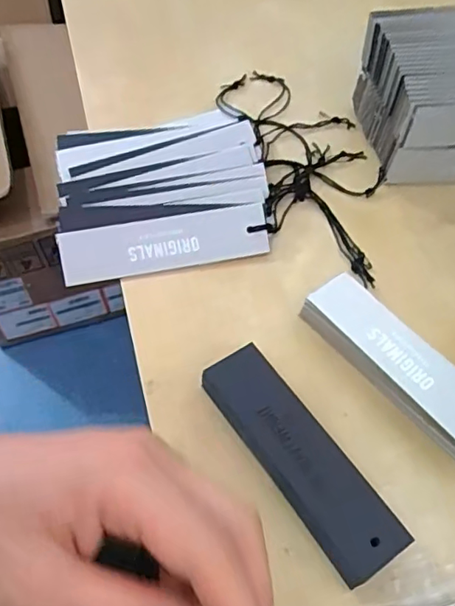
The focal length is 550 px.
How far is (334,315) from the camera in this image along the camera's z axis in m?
0.31

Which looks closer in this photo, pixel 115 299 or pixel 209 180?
pixel 209 180

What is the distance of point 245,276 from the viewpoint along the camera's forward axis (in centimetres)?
34.7

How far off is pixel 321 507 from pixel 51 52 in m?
1.26

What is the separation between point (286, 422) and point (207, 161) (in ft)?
0.62

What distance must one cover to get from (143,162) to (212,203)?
5.7cm

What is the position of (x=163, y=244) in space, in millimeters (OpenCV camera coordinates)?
(-39, -36, 349)

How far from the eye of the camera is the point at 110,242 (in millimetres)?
346

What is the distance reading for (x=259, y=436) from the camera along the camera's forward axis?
271 mm

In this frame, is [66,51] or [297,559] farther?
[66,51]

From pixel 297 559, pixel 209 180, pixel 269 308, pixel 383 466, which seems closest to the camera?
pixel 297 559

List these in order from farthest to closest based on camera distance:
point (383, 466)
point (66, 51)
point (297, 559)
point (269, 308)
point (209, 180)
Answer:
1. point (66, 51)
2. point (209, 180)
3. point (269, 308)
4. point (383, 466)
5. point (297, 559)

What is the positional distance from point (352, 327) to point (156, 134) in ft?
0.65

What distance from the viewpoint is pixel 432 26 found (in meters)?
0.37

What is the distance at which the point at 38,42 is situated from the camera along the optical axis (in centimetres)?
124.4

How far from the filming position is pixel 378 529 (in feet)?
0.79

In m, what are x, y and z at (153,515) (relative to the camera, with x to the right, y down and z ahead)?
(-0.023, 0.068, 0.172)

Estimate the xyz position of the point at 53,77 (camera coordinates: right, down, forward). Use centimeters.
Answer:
(-38.1, -49.2, 127.7)

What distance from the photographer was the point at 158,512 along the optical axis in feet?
0.56

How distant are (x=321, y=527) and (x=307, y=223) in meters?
0.20

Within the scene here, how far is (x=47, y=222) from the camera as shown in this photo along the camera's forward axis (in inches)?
36.54

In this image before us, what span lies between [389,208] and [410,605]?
0.838 ft

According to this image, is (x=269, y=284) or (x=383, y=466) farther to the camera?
(x=269, y=284)
